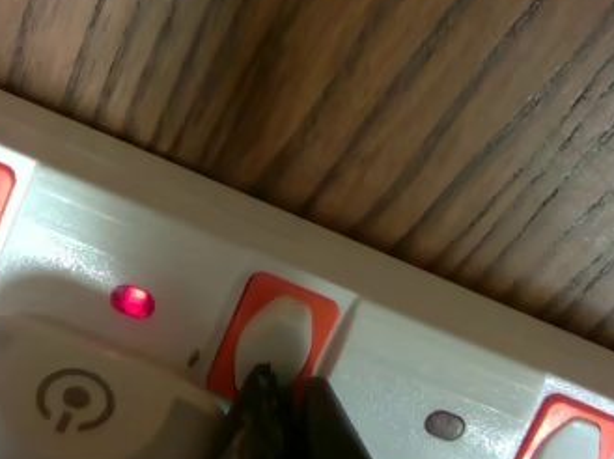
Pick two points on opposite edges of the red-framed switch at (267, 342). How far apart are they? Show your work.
True size ≈ 1.6 cm
Opposite edges: (228, 326), (317, 364)
Size in the image = √((317 − 228)² + (364 − 326)²) = 97 px
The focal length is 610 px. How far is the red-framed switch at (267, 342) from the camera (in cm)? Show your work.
Distance from the camera = focal length × true size / size in the image = 610 × 1.6 / 97 = 10.1 cm
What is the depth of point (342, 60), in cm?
10.0
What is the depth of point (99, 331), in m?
0.098
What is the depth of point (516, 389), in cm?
10.1
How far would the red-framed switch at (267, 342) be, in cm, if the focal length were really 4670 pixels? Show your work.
Distance from the camera = focal length × true size / size in the image = 4670 × 1.6 / 97 = 77.0 cm
